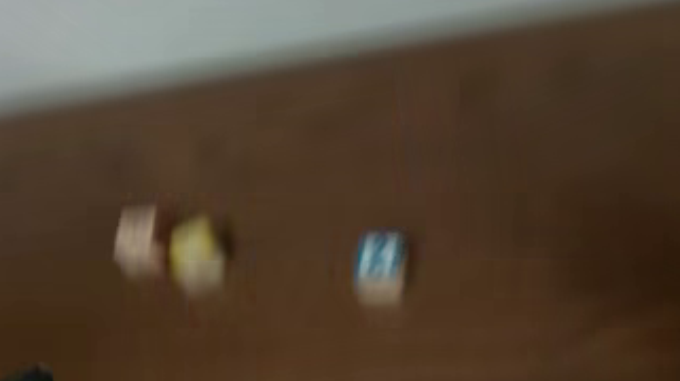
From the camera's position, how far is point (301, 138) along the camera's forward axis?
24.03 inches

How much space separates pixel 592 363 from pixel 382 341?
139 mm

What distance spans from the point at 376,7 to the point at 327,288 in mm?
298

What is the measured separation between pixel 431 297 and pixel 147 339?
0.704 feet

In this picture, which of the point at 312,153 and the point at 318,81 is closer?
the point at 312,153

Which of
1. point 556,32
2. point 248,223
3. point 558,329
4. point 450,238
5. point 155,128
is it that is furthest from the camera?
point 155,128

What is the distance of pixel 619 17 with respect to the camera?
0.602 metres

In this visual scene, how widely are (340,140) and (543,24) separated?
0.219m

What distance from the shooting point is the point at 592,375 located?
1.397 ft

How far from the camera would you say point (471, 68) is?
610mm

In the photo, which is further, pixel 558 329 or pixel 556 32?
pixel 556 32

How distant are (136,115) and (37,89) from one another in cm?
17.0

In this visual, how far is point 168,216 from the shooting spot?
0.595 meters

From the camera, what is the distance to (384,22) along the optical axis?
67.9 cm

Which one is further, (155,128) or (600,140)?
(155,128)

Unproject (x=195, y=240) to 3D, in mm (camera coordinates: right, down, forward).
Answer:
(-108, 37, 533)

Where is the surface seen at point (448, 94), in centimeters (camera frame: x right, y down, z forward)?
(9.6, -8.5, 59.9)

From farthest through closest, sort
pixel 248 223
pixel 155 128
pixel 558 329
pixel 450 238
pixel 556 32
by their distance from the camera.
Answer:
pixel 155 128 > pixel 556 32 > pixel 248 223 > pixel 450 238 > pixel 558 329

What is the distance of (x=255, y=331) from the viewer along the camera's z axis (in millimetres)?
508

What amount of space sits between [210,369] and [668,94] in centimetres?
41.4

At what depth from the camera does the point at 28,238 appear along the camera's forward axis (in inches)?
24.44

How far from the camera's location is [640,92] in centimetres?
54.7

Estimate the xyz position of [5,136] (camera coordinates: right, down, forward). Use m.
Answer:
(-0.338, -0.055, 0.717)
